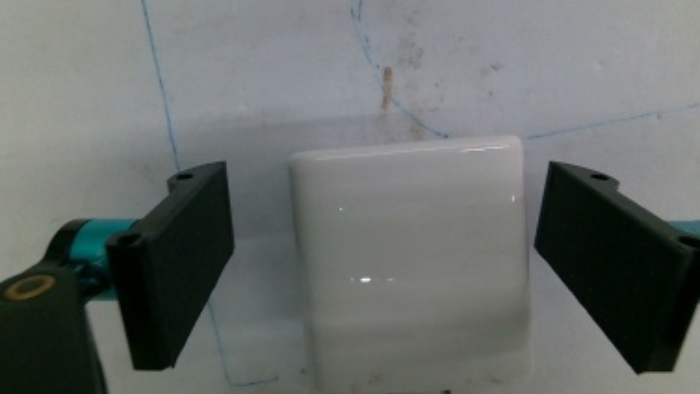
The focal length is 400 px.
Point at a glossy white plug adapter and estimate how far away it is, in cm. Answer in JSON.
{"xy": [411, 207], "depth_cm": 7.6}
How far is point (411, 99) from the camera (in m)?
0.101
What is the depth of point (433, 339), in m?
0.077
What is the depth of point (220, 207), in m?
0.090
